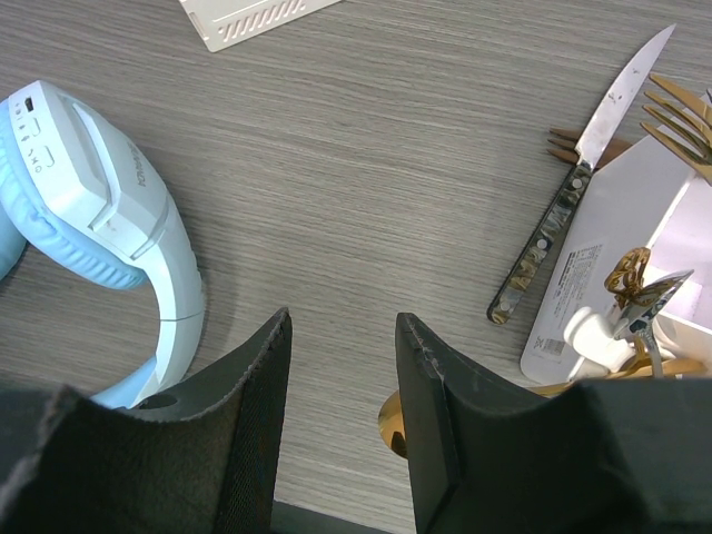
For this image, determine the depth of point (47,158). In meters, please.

0.20

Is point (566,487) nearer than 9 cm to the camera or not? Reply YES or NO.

YES

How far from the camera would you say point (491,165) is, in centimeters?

29

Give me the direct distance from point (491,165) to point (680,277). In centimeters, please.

16

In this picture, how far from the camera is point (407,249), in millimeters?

284

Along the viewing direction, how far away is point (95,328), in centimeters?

28

